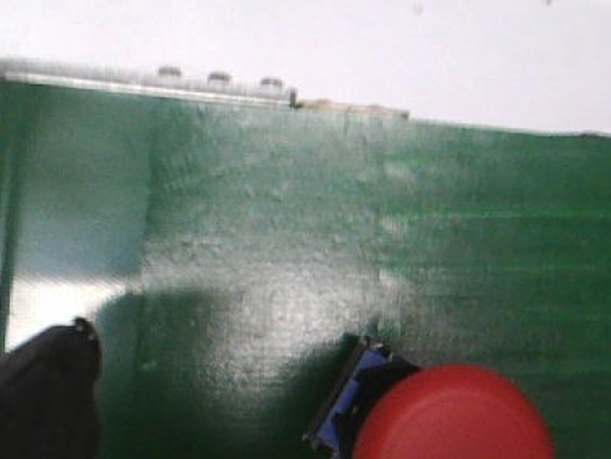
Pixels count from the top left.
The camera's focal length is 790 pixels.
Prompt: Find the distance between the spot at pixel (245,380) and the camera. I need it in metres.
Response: I'd estimate 0.213 m.

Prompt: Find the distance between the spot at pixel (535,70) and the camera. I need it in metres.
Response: I'd estimate 0.306 m.

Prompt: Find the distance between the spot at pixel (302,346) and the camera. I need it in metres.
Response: I'd estimate 0.216 m.

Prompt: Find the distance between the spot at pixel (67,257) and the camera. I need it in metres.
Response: I'd estimate 0.210 m.

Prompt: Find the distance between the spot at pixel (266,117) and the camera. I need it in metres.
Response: I'd estimate 0.219 m.

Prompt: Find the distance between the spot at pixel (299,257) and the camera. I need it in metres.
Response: I'd estimate 0.218 m.

